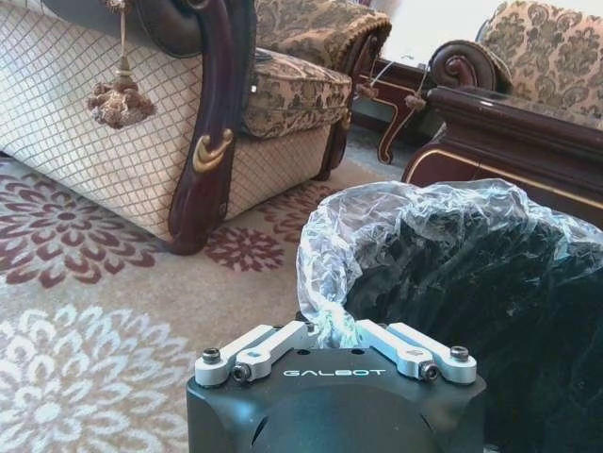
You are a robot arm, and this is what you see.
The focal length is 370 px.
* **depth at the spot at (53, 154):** 91 centimetres
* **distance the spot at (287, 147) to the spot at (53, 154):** 63 centimetres
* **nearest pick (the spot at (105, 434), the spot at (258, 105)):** The spot at (105, 434)
